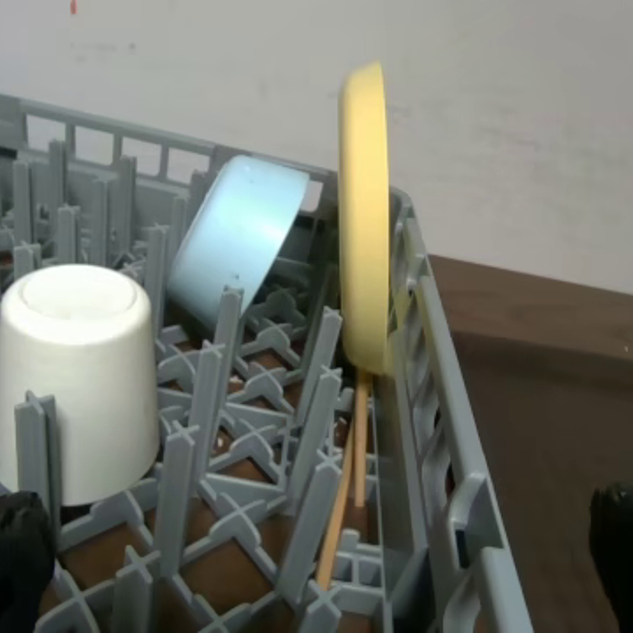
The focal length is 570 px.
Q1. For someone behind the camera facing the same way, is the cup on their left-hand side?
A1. yes

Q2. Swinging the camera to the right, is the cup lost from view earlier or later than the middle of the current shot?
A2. earlier

